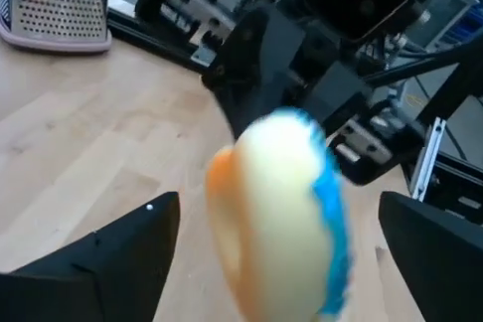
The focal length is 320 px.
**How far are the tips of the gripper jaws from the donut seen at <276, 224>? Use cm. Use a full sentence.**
Right now, the donut seen at <276, 224> is 1.8 cm from the gripper tips.

